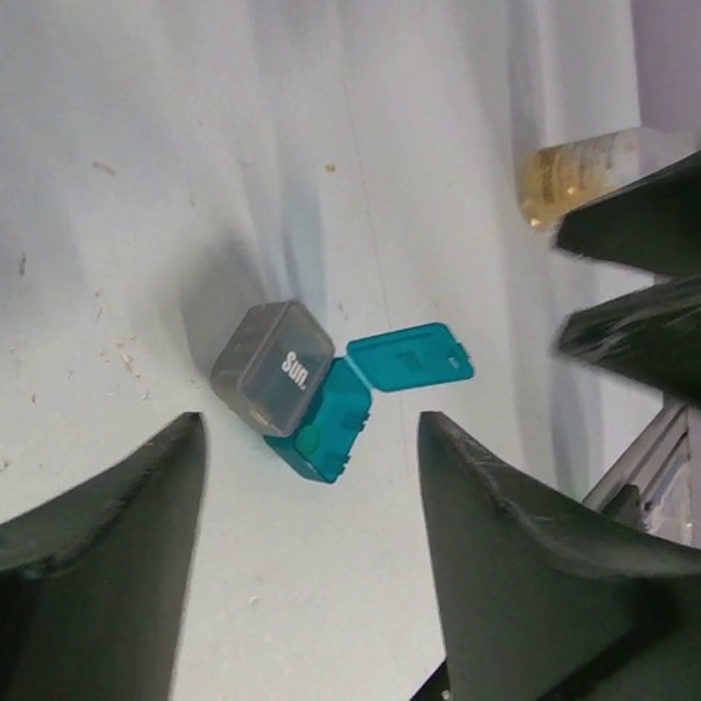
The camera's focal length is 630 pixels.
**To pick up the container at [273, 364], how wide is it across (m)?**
approx. 0.032 m

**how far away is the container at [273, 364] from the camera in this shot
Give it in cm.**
approx. 19.5 cm

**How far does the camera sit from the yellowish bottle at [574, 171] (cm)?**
approx. 35.2 cm

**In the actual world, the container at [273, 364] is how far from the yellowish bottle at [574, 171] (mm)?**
approx. 246 mm

